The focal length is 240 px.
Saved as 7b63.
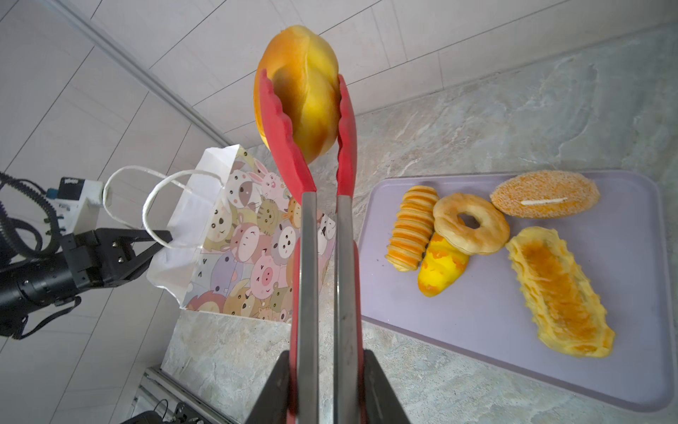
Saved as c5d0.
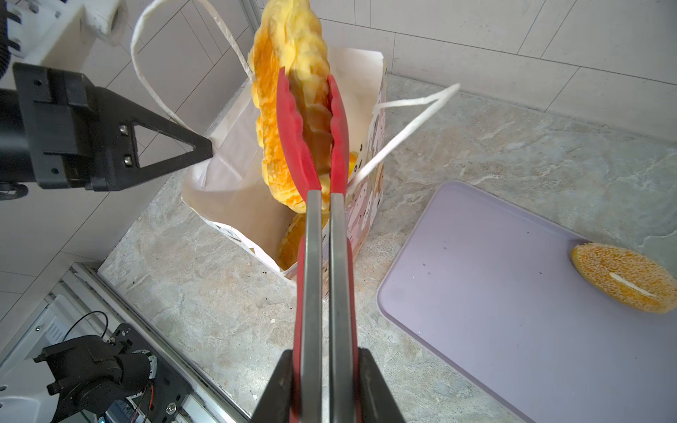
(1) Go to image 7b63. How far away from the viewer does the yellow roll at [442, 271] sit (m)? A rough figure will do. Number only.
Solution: 0.36
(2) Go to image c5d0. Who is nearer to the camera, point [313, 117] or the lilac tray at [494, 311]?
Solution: point [313, 117]
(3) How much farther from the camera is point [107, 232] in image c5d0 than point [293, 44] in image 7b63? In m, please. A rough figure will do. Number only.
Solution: 0.44
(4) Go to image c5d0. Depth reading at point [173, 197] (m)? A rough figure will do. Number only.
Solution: 0.56
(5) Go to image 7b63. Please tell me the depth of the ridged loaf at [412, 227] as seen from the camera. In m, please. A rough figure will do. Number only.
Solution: 0.40
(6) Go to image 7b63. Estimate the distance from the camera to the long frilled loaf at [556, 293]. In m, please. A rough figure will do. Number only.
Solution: 0.27
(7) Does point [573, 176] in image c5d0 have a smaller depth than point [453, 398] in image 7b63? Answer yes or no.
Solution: No.
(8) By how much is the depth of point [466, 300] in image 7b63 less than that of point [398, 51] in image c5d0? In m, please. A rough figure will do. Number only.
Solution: 0.18
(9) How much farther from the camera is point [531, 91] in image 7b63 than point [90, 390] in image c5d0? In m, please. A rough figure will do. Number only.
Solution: 0.12
